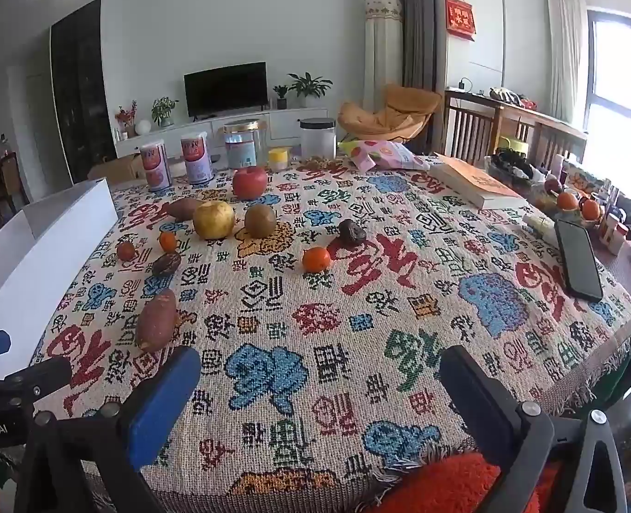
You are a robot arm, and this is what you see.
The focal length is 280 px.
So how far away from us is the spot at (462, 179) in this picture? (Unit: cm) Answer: 52.2 cm
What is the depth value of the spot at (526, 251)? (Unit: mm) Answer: 359 mm
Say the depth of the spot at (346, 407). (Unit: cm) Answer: 20.0 cm
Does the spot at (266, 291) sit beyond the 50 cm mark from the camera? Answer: no
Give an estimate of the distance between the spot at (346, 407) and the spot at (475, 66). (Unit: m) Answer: 2.917 m
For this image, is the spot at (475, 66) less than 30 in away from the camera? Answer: no
